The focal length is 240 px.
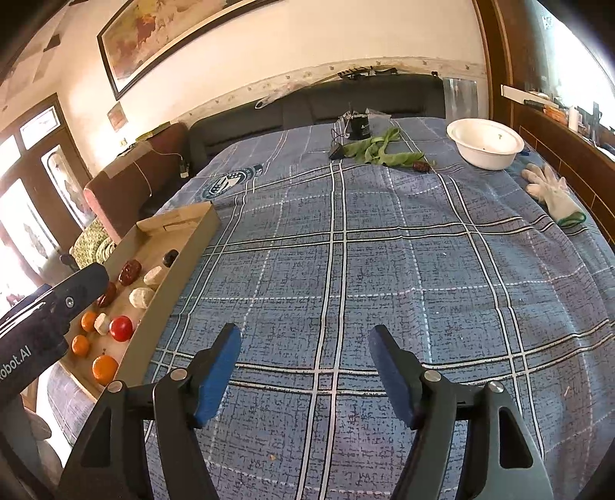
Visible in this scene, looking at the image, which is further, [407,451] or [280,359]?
[280,359]

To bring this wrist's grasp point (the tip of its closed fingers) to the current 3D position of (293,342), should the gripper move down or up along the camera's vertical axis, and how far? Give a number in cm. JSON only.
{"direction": "down", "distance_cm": 2.5}

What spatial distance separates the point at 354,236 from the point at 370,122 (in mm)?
465

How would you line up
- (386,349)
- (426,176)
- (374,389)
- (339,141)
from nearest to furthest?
1. (386,349)
2. (374,389)
3. (426,176)
4. (339,141)

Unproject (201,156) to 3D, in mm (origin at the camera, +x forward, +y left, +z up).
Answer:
(1457, 732, 780)

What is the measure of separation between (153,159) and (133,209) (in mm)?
388

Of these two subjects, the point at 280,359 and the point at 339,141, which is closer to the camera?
the point at 280,359

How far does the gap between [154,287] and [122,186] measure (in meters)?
1.431

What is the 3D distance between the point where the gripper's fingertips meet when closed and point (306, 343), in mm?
54

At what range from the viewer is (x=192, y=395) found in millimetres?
64

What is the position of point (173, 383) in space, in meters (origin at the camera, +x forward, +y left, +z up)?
(0.065, 0.045, -0.041)

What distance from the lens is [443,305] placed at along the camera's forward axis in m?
0.167

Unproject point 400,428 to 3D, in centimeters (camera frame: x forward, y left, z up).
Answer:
(11.5, -6.1, -10.3)

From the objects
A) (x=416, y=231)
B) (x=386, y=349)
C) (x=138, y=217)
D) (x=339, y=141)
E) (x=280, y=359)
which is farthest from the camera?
(x=138, y=217)

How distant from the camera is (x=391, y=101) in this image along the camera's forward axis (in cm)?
98.9

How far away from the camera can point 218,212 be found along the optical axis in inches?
14.43

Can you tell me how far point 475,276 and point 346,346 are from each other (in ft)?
0.443

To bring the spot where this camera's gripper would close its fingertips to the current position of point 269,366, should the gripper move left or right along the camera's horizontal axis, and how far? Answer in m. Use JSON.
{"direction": "left", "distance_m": 0.028}

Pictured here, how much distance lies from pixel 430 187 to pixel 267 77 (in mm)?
1567

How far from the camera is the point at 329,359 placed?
16.4 centimetres

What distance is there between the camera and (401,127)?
18.90 inches

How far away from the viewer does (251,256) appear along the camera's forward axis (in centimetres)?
27.0

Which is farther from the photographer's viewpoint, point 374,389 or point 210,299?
point 210,299

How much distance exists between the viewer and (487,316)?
145mm

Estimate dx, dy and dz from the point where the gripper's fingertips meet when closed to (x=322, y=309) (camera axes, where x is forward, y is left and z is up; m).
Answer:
(0.067, -0.015, -0.001)

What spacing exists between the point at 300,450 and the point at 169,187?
1703 millimetres

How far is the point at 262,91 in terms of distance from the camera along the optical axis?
50.83 inches
